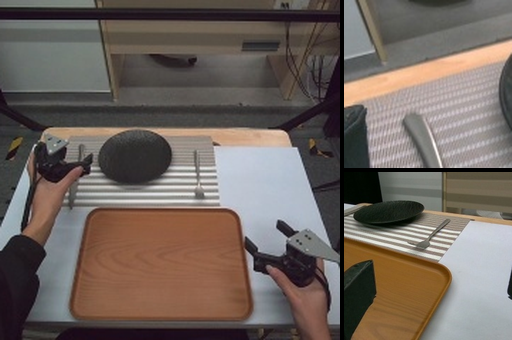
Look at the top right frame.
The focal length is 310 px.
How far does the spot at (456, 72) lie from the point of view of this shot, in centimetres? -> It's about 32.0cm away.
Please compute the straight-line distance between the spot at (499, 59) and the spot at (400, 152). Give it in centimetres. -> Approximately 15.4cm.
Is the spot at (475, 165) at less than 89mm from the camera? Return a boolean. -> False
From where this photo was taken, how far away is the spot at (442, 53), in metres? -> Depth: 1.389m.
